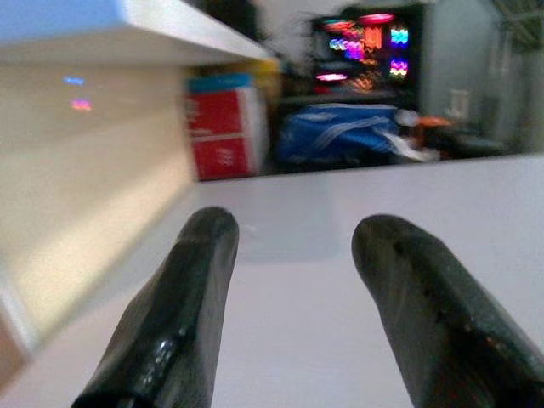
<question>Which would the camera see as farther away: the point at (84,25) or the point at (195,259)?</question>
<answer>point at (84,25)</answer>
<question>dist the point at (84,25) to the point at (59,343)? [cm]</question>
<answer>30.4</answer>
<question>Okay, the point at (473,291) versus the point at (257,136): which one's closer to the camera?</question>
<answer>point at (473,291)</answer>
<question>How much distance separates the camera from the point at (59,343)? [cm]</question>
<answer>35.1</answer>
